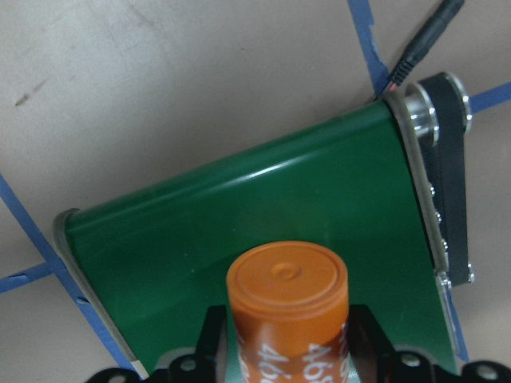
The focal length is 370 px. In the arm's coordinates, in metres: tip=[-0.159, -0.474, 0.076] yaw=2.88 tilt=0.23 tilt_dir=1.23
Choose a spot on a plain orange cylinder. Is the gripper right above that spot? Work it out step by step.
Plain orange cylinder: at (286, 286)
Going straight down, the gripper lands at: (286, 325)
Error right in the image ~ -0.001 m
Error up in the image ~ 0.030 m
Image right, in the arm's axes = (cos(yaw), sin(yaw)) = (cos(2.88), sin(2.88)) = (-0.966, 0.259)
Image up, in the arm's axes = (-sin(yaw), cos(yaw)) = (-0.259, -0.966)
Move = error right * image right + error up * image up = -0.001 * (-0.966, 0.259) + 0.030 * (-0.259, -0.966) = (-0.007, -0.029) m
New position = tip + move = (-0.159, -0.474) + (-0.007, -0.029) = (-0.166, -0.503) m
Distance to move = sqrt((-0.007)**2 + (-0.029)**2) = 0.030 m
Lined up (within 0.02 m)? 0.030 >= 0.02, so no
